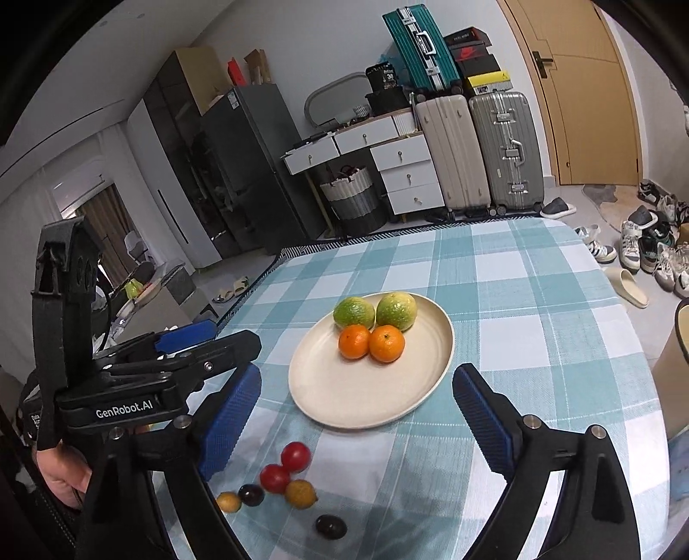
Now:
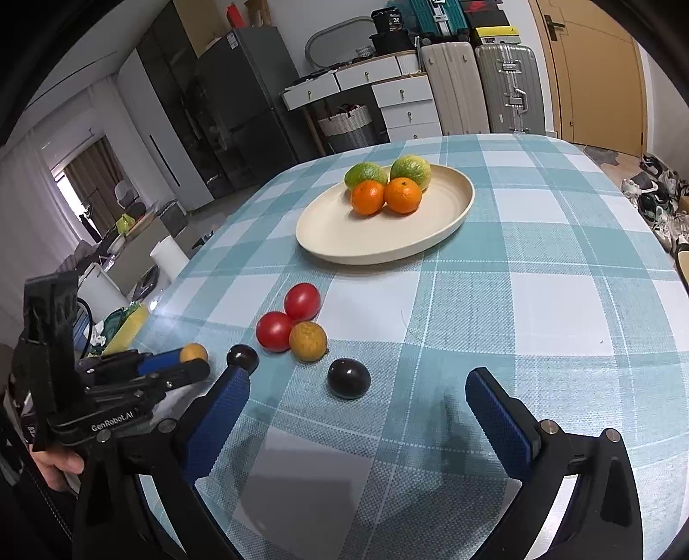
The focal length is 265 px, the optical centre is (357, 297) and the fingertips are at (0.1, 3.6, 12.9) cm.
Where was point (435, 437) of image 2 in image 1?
out of view
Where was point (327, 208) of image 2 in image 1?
[317, 345]
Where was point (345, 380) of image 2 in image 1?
[327, 531]
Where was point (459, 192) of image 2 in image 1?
[442, 335]
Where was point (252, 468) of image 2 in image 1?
out of view
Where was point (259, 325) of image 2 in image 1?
[262, 473]
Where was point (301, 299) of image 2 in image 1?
[295, 455]
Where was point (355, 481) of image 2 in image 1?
out of view
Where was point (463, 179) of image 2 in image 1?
[446, 323]
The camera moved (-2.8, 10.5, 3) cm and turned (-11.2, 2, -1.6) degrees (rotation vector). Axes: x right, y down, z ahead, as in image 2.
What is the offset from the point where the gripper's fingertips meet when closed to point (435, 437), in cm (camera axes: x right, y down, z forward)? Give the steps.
Match in image 1: out of view, so can't triangulate
Depth by eye ≈ 12.7 cm
Right of the camera ≈ 4.3 cm
Down from the camera ≈ 7.7 cm
Offset = (right, down, depth) - fingertips = (4.3, 7.7, 12.7) - (0.1, 3.6, 12.9) = (4.2, 4.1, -0.2) cm
If I closed now, would that point be between the fingertips? no
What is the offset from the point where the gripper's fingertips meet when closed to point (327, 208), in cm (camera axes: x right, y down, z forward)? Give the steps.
Match in image 1: (317, 345)
Lens distortion: small
Corrected for the turn = (317, 345) rotated by (11.2, -2, 1.6) degrees = (308, 292)
Disparity in y = 292 - 208 = 84 px
Pixels from centre = 292 - 297 = -5 px
Depth = (focal length · move down - pixels from centre · move ahead) / disparity = (265 · 10.5 - (-5) · 3) / 84 = (2782.5 - (-15)) / 84 = 2797.5 / 84 = 33.3 cm
Right of the camera ≈ -4.0 cm
Down from the camera ≈ -11.8 cm
Offset = (right, down, depth) - fingertips = (-4.0, -11.8, 33.3) - (0.1, 3.6, 12.9) = (-4.1, -15.4, 20.4) cm
If I closed now, would that point be between the fingertips? no
